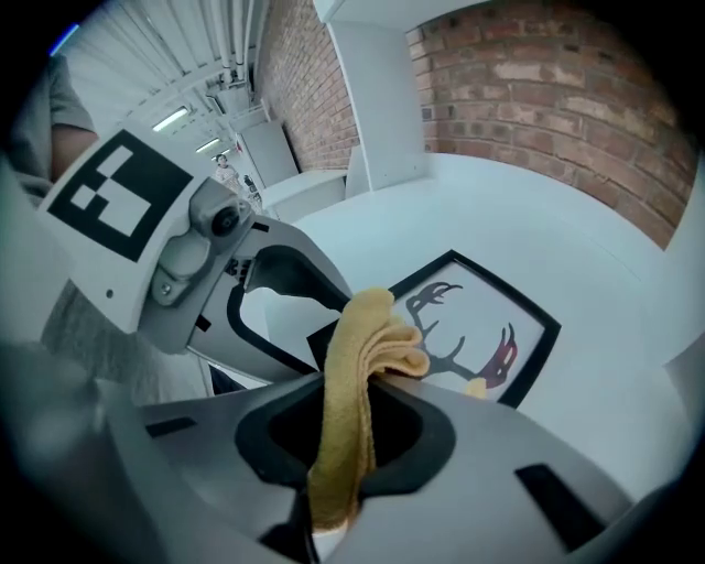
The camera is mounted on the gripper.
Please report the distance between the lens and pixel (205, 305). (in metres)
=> approximately 0.075 metres
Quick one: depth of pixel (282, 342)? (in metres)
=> approximately 0.173 metres
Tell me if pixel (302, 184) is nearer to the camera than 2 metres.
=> yep
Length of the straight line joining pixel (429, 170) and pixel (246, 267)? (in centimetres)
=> approximately 63.3 centimetres
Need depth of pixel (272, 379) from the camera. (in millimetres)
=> approximately 88 millimetres
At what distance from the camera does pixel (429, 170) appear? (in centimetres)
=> approximately 46.9 centimetres
